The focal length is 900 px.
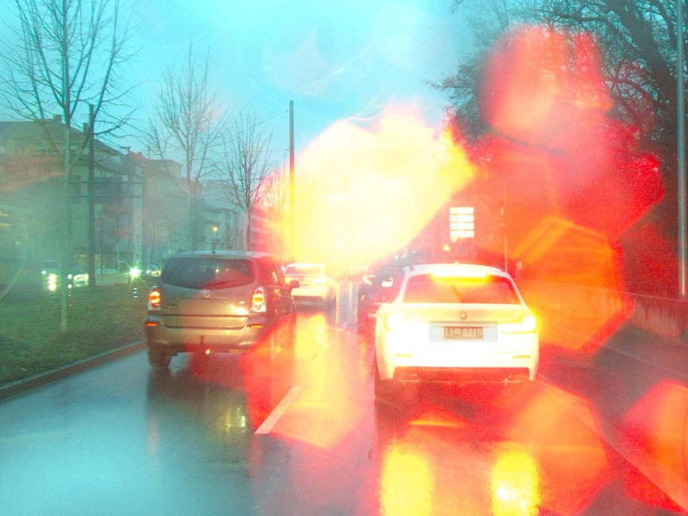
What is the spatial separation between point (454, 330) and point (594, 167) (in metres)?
21.6

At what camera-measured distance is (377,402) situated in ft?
30.0

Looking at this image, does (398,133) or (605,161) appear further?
(398,133)

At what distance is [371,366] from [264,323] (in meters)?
2.92

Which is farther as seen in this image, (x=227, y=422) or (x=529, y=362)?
(x=227, y=422)

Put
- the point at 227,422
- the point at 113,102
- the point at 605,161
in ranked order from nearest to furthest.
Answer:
the point at 227,422 < the point at 113,102 < the point at 605,161

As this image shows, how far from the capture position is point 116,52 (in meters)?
16.0

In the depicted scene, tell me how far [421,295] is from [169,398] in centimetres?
404

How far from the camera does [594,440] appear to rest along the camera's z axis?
8881mm

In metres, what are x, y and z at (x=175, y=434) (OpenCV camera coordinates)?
(-2.15, 2.16, 11.65)

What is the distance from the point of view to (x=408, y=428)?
9120mm

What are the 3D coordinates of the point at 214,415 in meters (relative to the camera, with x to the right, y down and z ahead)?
(-1.66, 1.93, 11.64)

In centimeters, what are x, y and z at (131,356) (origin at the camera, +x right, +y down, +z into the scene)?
(-269, 119, 1160)

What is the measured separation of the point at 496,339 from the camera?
9.18m

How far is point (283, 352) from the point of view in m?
11.7

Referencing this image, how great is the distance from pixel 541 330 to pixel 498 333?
1.47 feet

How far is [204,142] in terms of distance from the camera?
83.2 feet

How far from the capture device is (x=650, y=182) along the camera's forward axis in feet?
70.6

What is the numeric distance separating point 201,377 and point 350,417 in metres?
3.21

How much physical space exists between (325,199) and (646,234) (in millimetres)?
46512

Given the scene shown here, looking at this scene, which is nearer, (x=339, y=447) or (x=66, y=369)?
(x=339, y=447)

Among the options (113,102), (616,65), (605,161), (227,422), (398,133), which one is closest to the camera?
(227,422)

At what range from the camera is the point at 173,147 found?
2582 centimetres
